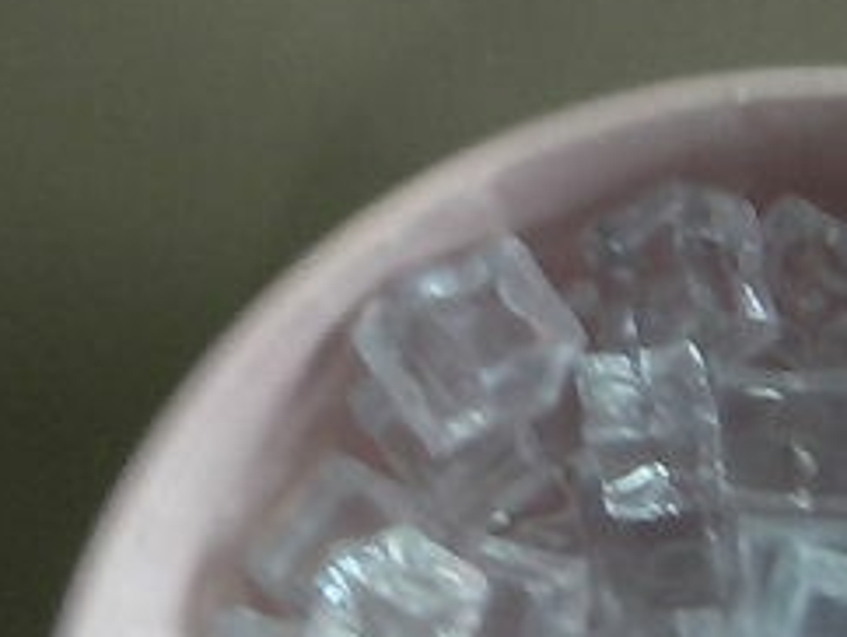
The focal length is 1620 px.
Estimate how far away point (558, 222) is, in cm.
24.5
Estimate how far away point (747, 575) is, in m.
0.237
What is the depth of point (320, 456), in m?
0.254
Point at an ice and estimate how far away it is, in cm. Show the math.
Pixel: (467, 341)
Opposite edges: (389, 398), (554, 293)
Size in the image = sqrt((554 - 389)**2 + (398 - 293)**2) = 196 px
True size ~ 2.9 cm
Distance = focal length * true size / size in the image = 1620 * 2.9 / 196 = 24.0 cm
